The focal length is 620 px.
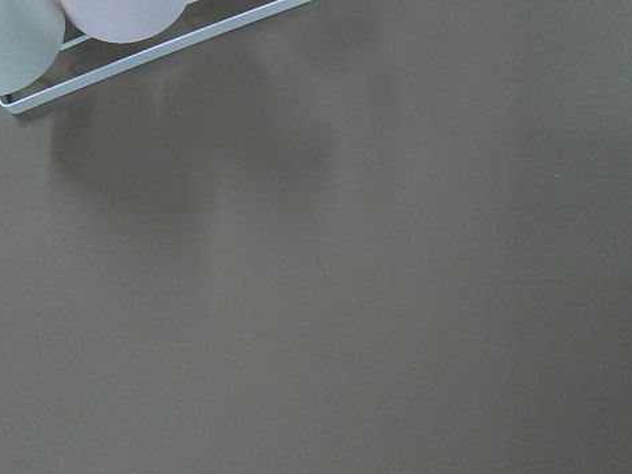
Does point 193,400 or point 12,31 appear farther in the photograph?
point 193,400

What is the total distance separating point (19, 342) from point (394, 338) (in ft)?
0.785

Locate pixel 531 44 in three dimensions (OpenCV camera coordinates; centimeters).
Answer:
(15.0, -13.4, 43.0)

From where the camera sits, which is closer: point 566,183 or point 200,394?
point 200,394

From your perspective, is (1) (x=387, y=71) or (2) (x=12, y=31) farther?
(1) (x=387, y=71)

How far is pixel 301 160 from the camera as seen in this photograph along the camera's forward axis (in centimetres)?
41.3

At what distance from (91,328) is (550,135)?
329 mm

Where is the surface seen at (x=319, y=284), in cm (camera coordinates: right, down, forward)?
(0.3, 3.1, 40.3)

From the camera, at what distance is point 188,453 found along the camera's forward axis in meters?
0.386

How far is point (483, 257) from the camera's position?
1.340ft

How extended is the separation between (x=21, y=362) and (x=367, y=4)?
0.332 m

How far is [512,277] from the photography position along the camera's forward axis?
1.337 feet

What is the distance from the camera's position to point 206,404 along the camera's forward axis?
39.0 centimetres

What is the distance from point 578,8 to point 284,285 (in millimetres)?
283

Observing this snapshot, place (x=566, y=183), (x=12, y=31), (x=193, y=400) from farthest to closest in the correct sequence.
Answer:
(x=566, y=183) > (x=193, y=400) > (x=12, y=31)

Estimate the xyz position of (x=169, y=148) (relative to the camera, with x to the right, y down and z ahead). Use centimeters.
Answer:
(-9.8, -5.9, 41.2)

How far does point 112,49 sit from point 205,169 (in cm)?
10.6

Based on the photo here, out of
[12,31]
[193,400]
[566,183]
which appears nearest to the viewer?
[12,31]

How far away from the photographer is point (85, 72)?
0.415 metres

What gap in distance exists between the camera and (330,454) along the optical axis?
38.9 centimetres

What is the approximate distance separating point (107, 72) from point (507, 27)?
0.911 ft

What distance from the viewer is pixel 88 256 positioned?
0.401 m

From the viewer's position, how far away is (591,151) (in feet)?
1.380
